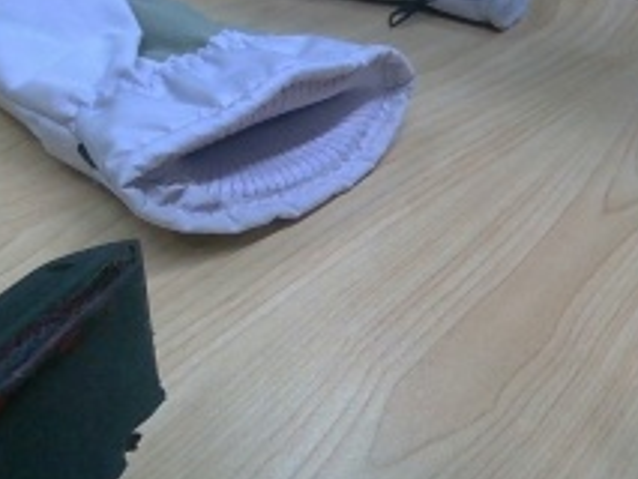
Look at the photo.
Depth to pixel (534, 205), please.
A: 22.1 cm B: 31.6 cm C: 15.5 cm
A: 22.1 cm
For this image, determine the depth of pixel (31, 345).
A: 2.2 cm B: 6.7 cm C: 11.8 cm D: 3.8 cm
B: 6.7 cm
What's the camera depth reading for pixel (307, 190)?
A: 31.2 cm B: 21.5 cm
B: 21.5 cm
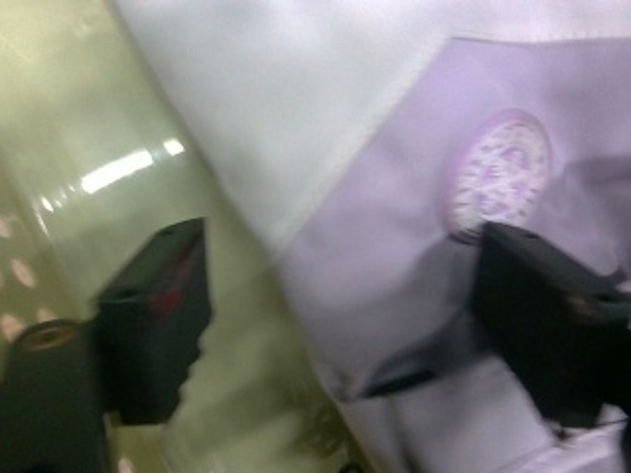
Depth to pixel (547, 52), please.
A: 9.2 cm B: 5.6 cm C: 15.1 cm D: 3.4 cm
A: 9.2 cm
For this image, determine the depth of pixel (470, 91).
A: 31.0 cm B: 16.1 cm C: 8.3 cm
C: 8.3 cm
What's the camera depth reading for pixel (590, 178)?
A: 9.2 cm B: 13.7 cm C: 20.2 cm D: 6.2 cm
A: 9.2 cm
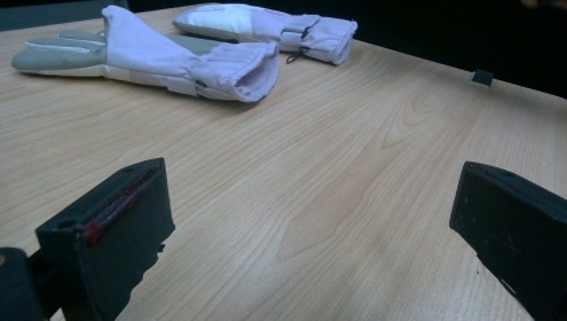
Depth to pixel (241, 260), please.
A: 14.2 cm B: 20.6 cm
A: 14.2 cm
For this image, determine the depth of pixel (221, 47).
A: 29.4 cm B: 44.2 cm
A: 29.4 cm
What's the camera depth reading for pixel (268, 151)?
A: 38.4 cm B: 21.2 cm C: 11.7 cm D: 6.4 cm
B: 21.2 cm
